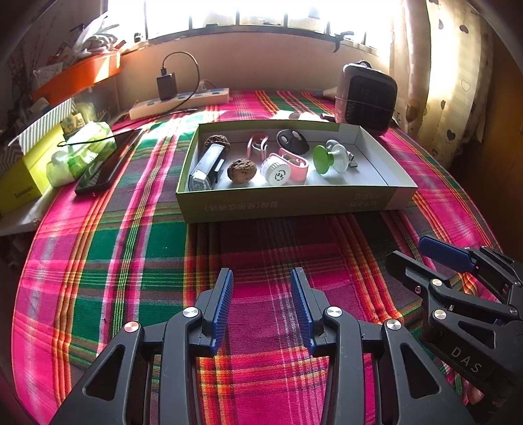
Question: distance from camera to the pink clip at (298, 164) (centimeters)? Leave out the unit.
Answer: 21.3

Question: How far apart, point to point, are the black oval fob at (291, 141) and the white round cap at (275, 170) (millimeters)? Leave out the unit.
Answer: 78

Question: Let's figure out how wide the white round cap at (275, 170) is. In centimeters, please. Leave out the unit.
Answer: 3.0

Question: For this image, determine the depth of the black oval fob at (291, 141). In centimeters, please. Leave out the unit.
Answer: 23.7

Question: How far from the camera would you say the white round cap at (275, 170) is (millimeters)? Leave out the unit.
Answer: 186

